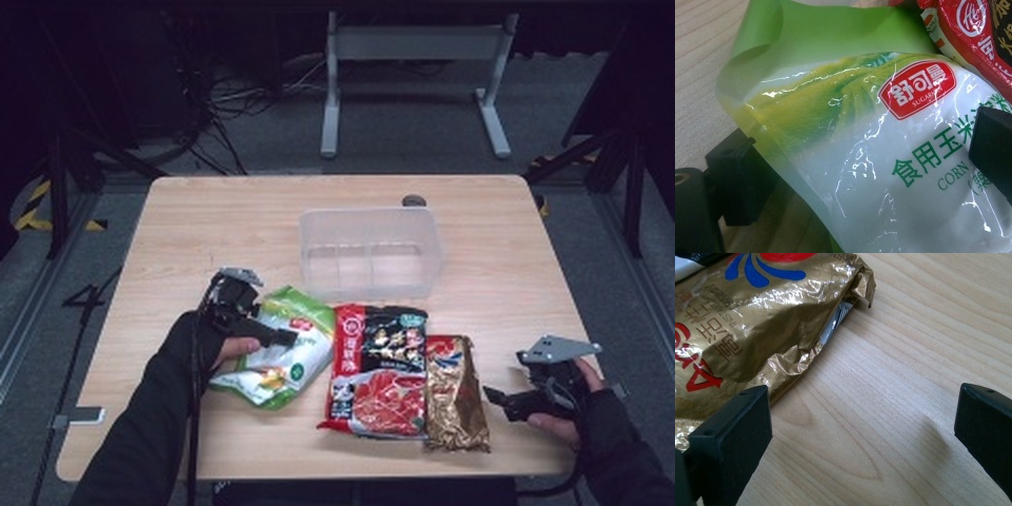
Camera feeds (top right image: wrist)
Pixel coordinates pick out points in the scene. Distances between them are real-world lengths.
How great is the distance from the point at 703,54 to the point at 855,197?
0.09 metres

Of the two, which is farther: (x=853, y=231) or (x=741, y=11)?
(x=741, y=11)

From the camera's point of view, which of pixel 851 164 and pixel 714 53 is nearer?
pixel 851 164

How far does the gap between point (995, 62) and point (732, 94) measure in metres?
0.16

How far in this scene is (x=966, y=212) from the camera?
81mm

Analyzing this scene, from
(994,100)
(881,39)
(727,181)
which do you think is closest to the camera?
(727,181)

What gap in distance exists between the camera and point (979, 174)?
84mm

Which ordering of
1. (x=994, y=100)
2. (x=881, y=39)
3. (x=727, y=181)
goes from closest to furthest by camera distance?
(x=727, y=181) < (x=994, y=100) < (x=881, y=39)

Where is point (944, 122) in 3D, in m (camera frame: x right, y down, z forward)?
(0.040, -0.002, 0.087)

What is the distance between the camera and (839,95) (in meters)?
0.09

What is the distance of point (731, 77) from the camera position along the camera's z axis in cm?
9.8

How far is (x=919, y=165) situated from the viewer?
83mm

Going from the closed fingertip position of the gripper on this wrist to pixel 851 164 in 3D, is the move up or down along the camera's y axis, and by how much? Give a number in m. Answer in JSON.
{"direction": "down", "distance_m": 0.018}

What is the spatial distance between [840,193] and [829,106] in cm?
3.3

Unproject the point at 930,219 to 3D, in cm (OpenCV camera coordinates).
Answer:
(3.1, 3.3, 7.9)

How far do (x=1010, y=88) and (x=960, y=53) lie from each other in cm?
4.0

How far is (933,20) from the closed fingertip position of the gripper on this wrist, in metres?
0.07

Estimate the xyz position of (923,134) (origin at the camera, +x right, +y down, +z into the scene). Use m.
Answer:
(0.031, 0.003, 0.086)

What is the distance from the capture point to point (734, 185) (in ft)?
0.22

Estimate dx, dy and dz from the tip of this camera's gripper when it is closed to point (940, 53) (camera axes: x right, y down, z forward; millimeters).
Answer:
(44, -40, 28)

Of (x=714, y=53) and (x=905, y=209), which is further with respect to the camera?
(x=714, y=53)

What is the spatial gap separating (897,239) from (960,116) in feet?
0.17

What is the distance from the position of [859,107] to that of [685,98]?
7.0cm

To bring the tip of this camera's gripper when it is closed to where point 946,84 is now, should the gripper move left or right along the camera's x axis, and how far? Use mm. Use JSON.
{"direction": "right", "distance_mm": 28}

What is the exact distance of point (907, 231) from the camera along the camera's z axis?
3.07 inches

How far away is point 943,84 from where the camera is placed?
0.300 ft

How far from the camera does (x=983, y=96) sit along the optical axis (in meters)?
0.09
